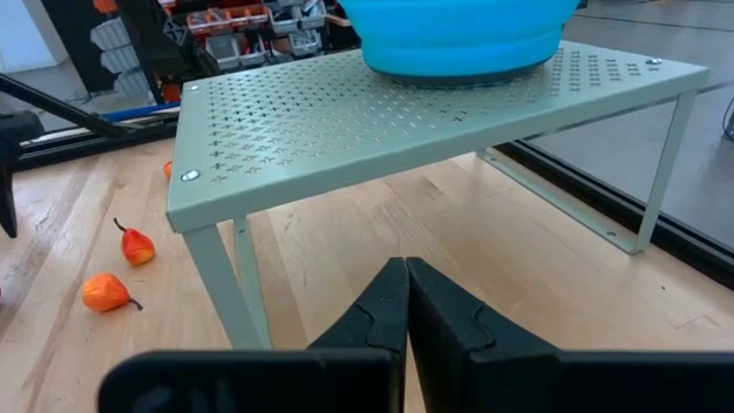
[request] please estimate depth for pixel x=101, y=238
(1) 296.7 cm
(2) 80.6 cm
(3) 42.0 cm
(4) 154.7 cm
[reply] (3) 42.0 cm
[request] How far away does pixel x=447, y=297 sit from the point where this was shot?
(1) 5.2 cm
(2) 7.8 cm
[reply] (2) 7.8 cm
[request] how far is it pixel x=447, y=297 to pixel x=201, y=112
(1) 24.6 cm
(2) 49.9 cm
[reply] (1) 24.6 cm
[request] From where this photo was taken, how far away is pixel x=698, y=164?
(1) 198.3 cm
(2) 342.3 cm
[reply] (1) 198.3 cm
